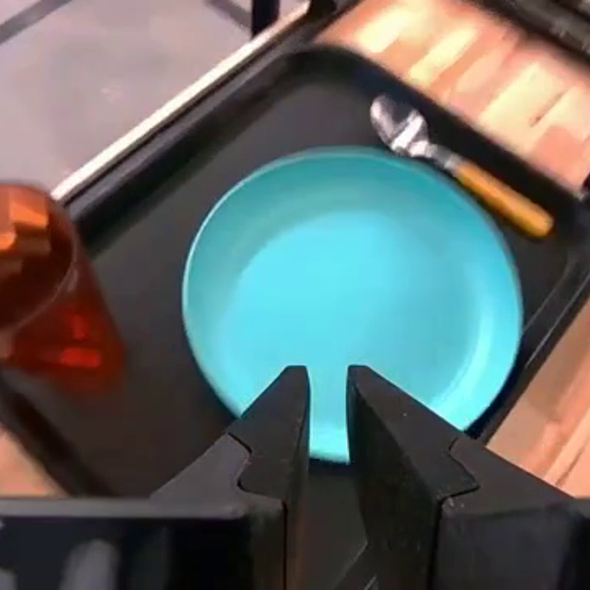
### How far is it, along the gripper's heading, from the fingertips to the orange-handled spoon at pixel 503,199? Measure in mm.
379

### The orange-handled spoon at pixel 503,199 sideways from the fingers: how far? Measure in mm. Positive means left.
-185

